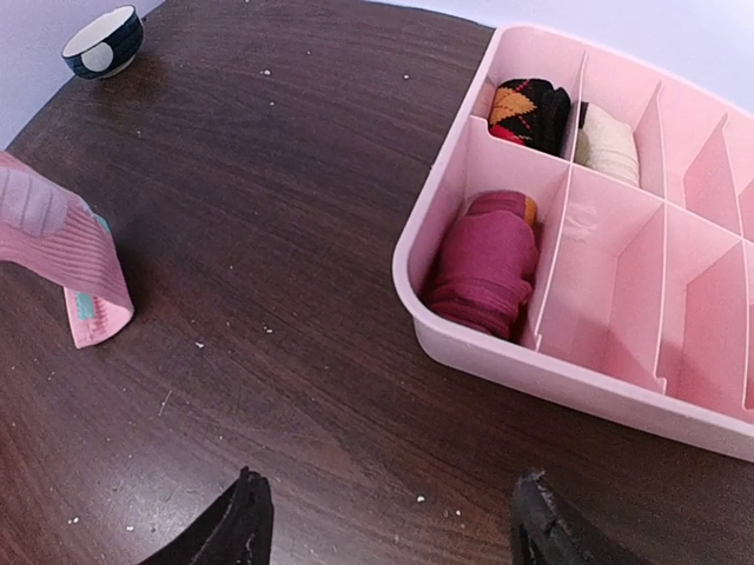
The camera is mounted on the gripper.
> In the wrist-mounted camera's frame, is an up or a down shift needed to point at the pink sock at (53, 236)?
Up.
> Estimate how far from the lens the pink divided tray at (637, 341) is. Roughly is fine.
Around 17 centimeters.
> Is the pink sock at (53, 236) on the gripper's right or left side?
Left.
> How far must I translate sideways so my jaws align with the pink divided tray at (637, 341)? Roughly is fine.
Right: 13 centimeters.
> How much does the wrist need to advance for the fingertips to be even with the pink sock at (53, 236)? Roughly is fine.
Around 11 centimeters.
